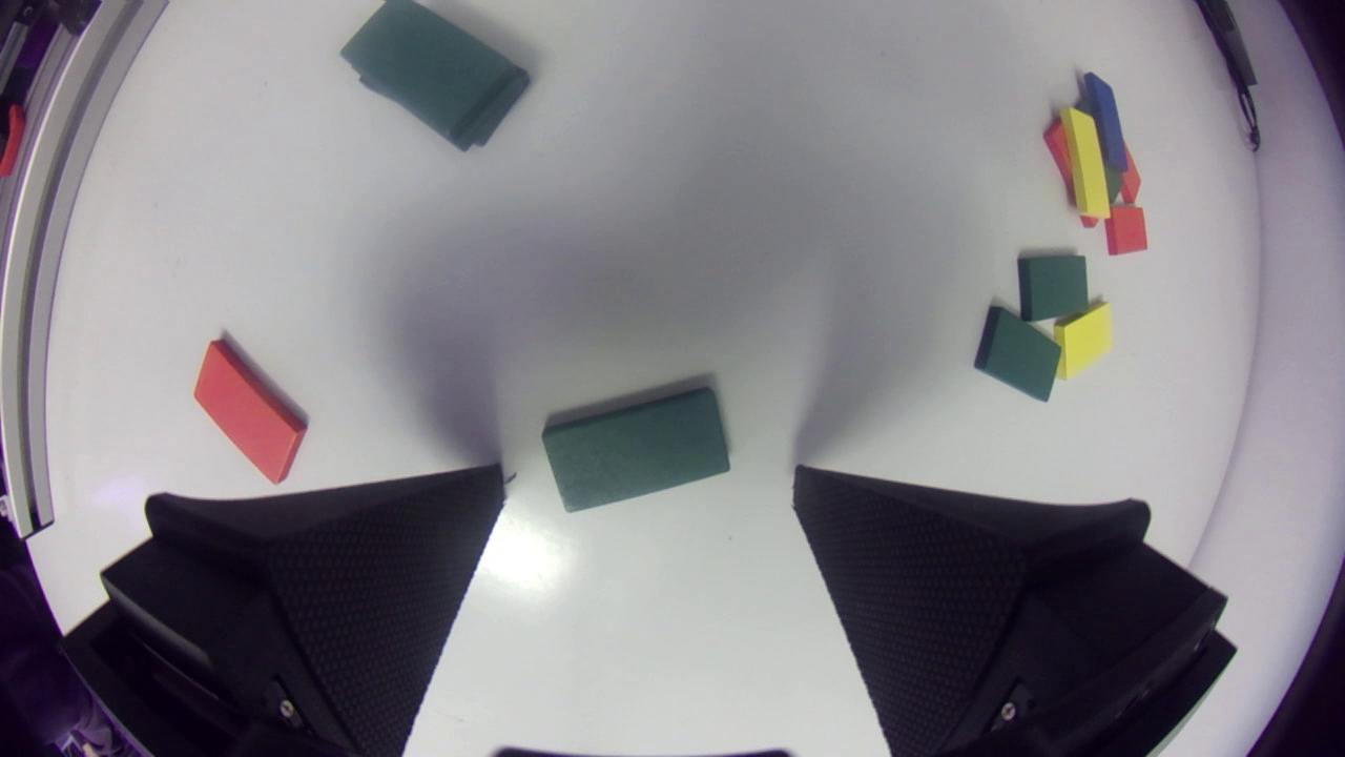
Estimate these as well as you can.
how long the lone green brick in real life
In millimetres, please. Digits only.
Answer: 42
